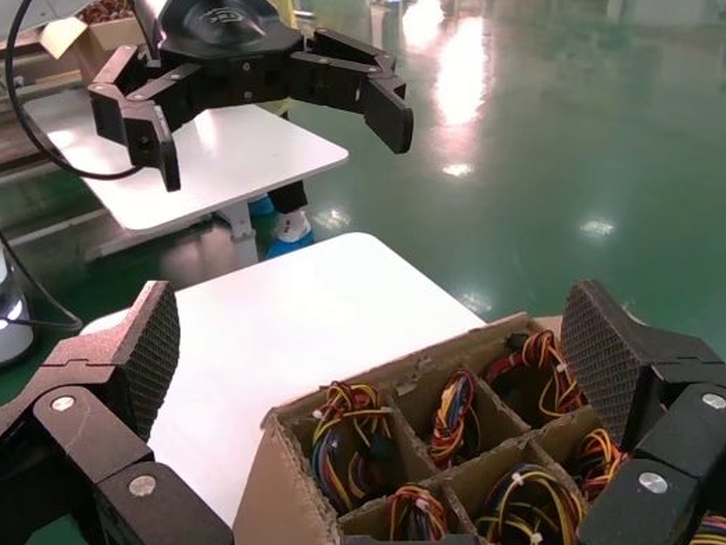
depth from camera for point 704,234 Roughly 2238 millimeters from the viewpoint.
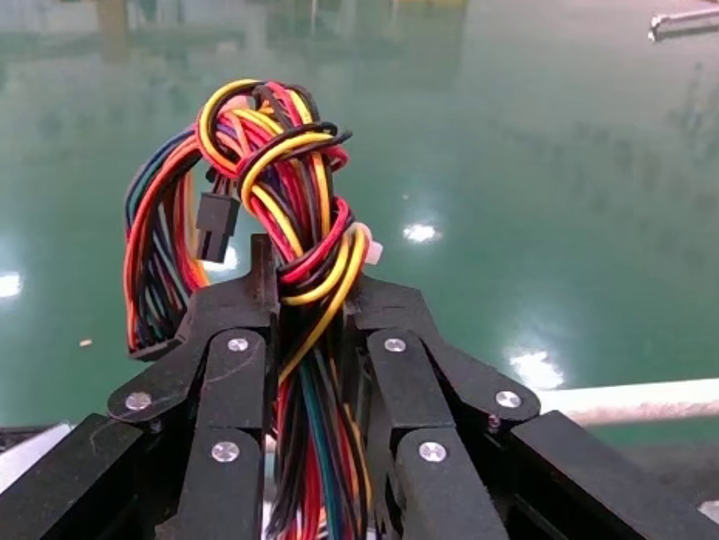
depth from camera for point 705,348 Roughly 2101 millimeters from the viewpoint.
